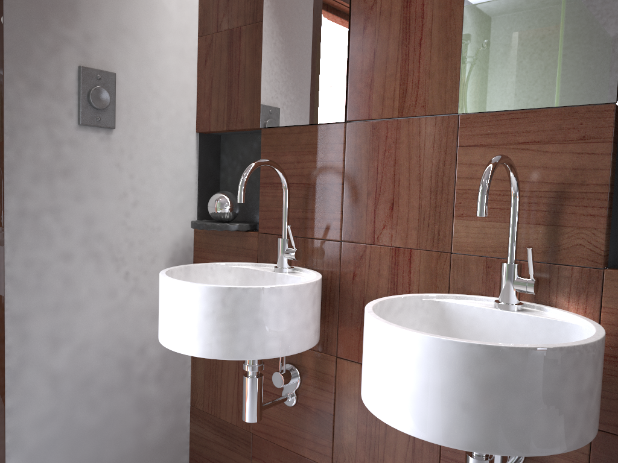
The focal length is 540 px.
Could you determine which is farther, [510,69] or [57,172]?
[57,172]

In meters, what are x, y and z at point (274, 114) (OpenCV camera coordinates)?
(-0.10, -0.35, 1.58)

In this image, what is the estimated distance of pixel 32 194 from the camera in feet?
4.67

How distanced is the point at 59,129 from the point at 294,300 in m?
0.82

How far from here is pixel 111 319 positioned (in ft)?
5.35

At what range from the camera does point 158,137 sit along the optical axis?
1.71 metres

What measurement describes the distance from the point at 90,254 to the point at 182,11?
83cm

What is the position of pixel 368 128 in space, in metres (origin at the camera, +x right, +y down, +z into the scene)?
(0.15, -0.26, 1.37)

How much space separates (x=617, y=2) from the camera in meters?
1.00

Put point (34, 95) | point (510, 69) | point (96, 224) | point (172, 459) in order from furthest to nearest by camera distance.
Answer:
point (172, 459) → point (96, 224) → point (34, 95) → point (510, 69)

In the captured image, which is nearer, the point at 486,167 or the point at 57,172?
the point at 486,167

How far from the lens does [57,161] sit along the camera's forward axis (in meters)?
1.47

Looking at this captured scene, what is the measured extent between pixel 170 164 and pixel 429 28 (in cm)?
92

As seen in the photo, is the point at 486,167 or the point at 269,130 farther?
the point at 269,130

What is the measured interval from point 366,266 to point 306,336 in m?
0.25

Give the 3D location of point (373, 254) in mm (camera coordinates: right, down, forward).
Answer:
(167, 60, 1375)

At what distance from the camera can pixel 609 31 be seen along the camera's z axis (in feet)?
3.33

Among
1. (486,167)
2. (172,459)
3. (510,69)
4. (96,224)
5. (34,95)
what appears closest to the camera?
(486,167)

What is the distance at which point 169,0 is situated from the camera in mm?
1701

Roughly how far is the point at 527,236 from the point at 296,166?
67 centimetres

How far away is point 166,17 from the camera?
1.70 metres

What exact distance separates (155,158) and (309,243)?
23.3 inches

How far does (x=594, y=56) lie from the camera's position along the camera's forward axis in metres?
1.03
